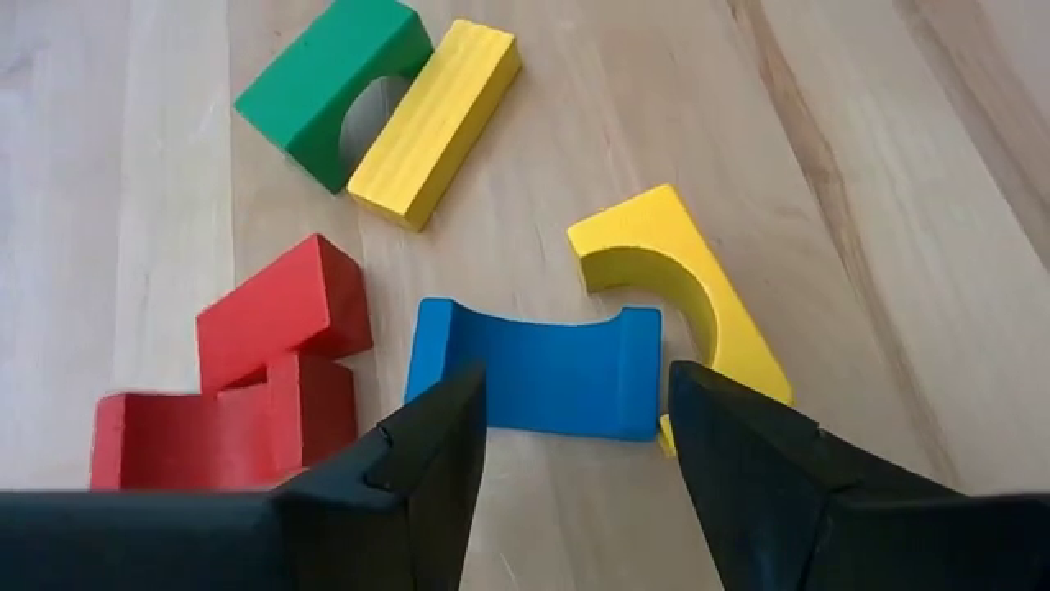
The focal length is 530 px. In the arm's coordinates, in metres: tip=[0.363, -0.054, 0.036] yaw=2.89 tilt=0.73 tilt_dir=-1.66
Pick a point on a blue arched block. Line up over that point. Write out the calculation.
Blue arched block: pixel (542, 370)
Where the gripper would land: (585, 414)
Offset right in the picture ~ -0.011 m
Offset up in the picture ~ 0.012 m
Picture right, in the arm's axes = (cos(yaw), sin(yaw)) = (cos(2.89), sin(2.89)) = (-0.969, 0.249)
Picture up, in the arm's axes = (-sin(yaw), cos(yaw)) = (-0.249, -0.969)
Move = offset right * picture right + offset up * picture up = -0.011 * (-0.969, 0.249) + 0.012 * (-0.249, -0.969) = (0.008, -0.014) m
Goal = tip + move = (0.363, -0.054) + (0.008, -0.014) = (0.371, -0.068) m
Distance to move = sqrt(0.008**2 + (-0.014)**2) = 0.016 m
Lined up already (within 0.02 m)? 0.016 < 0.02, so yes
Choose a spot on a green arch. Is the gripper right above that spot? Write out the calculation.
Green arch: pixel (328, 82)
Where the gripper would land: (585, 414)
Offset right in the picture ~ -0.074 m
Offset up in the picture ~ 0.099 m
Picture right, in the arm's axes = (cos(yaw), sin(yaw)) = (cos(2.89), sin(2.89)) = (-0.969, 0.249)
Picture up, in the arm's axes = (-sin(yaw), cos(yaw)) = (-0.249, -0.969)
Move = offset right * picture right + offset up * picture up = -0.074 * (-0.969, 0.249) + 0.099 * (-0.249, -0.969) = (0.047, -0.114) m
Goal = tip + move = (0.363, -0.054) + (0.047, -0.114) = (0.410, -0.168) m
Distance to move = sqrt(0.047**2 + (-0.114)**2) = 0.123 m
Lined up (within 0.02 m)? 0.123 >= 0.02, so no
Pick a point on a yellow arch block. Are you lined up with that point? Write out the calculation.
Yellow arch block: pixel (681, 281)
Where the gripper would land: (585, 414)
Offset right in the picture ~ 0.026 m
Offset up in the picture ~ 0.031 m
Picture right, in the arm's axes = (cos(yaw), sin(yaw)) = (cos(2.89), sin(2.89)) = (-0.969, 0.249)
Picture up, in the arm's axes = (-sin(yaw), cos(yaw)) = (-0.249, -0.969)
Move = offset right * picture right + offset up * picture up = 0.026 * (-0.969, 0.249) + 0.031 * (-0.249, -0.969) = (-0.033, -0.024) m
Goal = tip + move = (0.363, -0.054) + (-0.033, -0.024) = (0.330, -0.078) m
Distance to move = sqrt((-0.033)**2 + (-0.024)**2) = 0.041 m
Lined up (within 0.02 m)? 0.041 >= 0.02, so no
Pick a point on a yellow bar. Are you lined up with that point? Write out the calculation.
Yellow bar: pixel (437, 122)
Where the gripper would land: (585, 414)
Offset right in the picture ~ -0.044 m
Offset up in the picture ~ 0.093 m
Picture right, in the arm's axes = (cos(yaw), sin(yaw)) = (cos(2.89), sin(2.89)) = (-0.969, 0.249)
Picture up, in the arm's axes = (-sin(yaw), cos(yaw)) = (-0.249, -0.969)
Move = offset right * picture right + offset up * picture up = -0.044 * (-0.969, 0.249) + 0.093 * (-0.249, -0.969) = (0.019, -0.101) m
Goal = tip + move = (0.363, -0.054) + (0.019, -0.101) = (0.382, -0.155) m
Distance to move = sqrt(0.019**2 + (-0.101)**2) = 0.103 m
Lined up (within 0.02 m)? 0.103 >= 0.02, so no
